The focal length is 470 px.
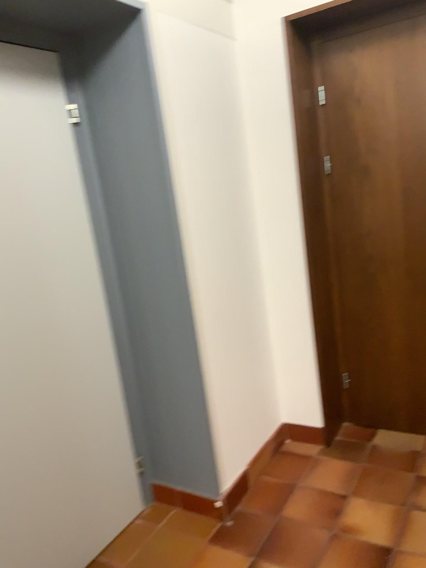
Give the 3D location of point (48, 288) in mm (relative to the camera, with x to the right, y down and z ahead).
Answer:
(-629, 41, 1826)

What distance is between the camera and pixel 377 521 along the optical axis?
2.01 m

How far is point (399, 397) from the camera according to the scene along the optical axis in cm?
262

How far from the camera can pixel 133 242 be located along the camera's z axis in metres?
2.08

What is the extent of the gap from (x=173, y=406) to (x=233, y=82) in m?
1.58

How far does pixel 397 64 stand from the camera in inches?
88.4

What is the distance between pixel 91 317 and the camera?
202 centimetres

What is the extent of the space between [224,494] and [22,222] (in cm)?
152

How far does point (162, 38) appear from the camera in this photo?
1826 mm

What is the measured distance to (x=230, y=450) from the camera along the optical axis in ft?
7.40

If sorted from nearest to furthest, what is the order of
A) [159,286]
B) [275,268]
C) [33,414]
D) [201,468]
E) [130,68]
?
[33,414]
[130,68]
[159,286]
[201,468]
[275,268]

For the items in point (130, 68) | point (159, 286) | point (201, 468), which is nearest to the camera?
point (130, 68)

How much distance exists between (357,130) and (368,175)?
23 centimetres

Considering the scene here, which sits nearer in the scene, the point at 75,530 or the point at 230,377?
the point at 75,530

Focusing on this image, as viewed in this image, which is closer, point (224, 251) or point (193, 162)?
point (193, 162)

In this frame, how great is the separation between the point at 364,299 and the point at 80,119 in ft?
5.62

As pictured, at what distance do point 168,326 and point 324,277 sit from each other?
97 cm

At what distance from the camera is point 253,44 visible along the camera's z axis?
2.32 m

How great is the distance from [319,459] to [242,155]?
63.9 inches

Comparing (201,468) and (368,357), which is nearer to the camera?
(201,468)

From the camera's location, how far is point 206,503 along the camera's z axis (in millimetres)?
2227

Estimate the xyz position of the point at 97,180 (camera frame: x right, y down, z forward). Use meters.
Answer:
(-0.50, -0.43, 2.07)

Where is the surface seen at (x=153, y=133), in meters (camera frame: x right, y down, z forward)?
(-0.24, -0.58, 1.89)
